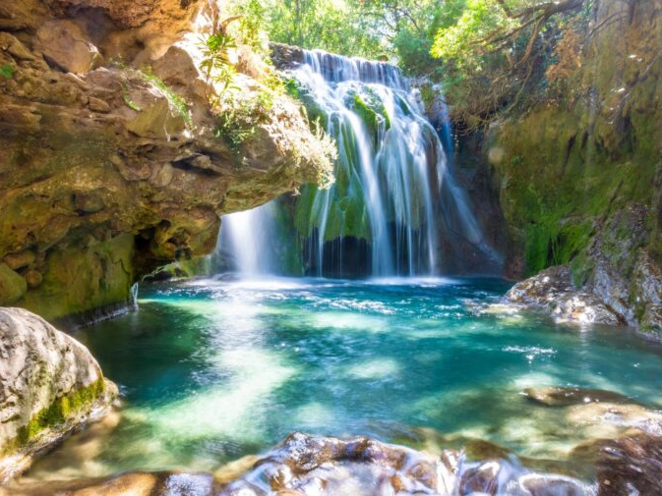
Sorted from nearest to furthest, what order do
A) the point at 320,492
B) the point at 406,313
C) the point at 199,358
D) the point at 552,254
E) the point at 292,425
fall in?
1. the point at 320,492
2. the point at 292,425
3. the point at 199,358
4. the point at 406,313
5. the point at 552,254

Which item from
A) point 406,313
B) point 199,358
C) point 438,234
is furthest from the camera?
point 438,234

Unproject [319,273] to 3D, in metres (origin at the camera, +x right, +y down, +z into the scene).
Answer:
(-0.36, 0.79, 15.66)

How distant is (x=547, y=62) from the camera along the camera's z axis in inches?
525

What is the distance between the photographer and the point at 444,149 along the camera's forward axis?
17295mm

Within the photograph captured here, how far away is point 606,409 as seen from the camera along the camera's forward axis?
455 centimetres

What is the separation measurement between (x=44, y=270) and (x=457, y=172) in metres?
13.4

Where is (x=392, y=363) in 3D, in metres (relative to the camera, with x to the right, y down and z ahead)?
(0.77, 1.45, 6.34)

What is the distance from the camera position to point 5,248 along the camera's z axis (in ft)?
18.7

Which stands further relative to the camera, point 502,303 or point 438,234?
point 438,234

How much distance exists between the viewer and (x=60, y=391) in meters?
4.06

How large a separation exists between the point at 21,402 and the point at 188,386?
1.98 m

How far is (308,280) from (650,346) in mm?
9293

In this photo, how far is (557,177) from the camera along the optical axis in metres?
12.8

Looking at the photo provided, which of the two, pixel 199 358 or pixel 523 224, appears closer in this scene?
pixel 199 358

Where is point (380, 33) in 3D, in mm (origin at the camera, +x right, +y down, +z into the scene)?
(2998, -13053, 31007)

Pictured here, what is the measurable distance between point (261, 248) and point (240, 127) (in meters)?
9.62

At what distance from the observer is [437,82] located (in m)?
18.8

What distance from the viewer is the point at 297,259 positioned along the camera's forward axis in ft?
51.3

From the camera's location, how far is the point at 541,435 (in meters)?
4.10

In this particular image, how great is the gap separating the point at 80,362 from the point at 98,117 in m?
2.43

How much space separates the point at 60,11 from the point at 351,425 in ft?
15.8

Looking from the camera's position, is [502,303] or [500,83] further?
[500,83]
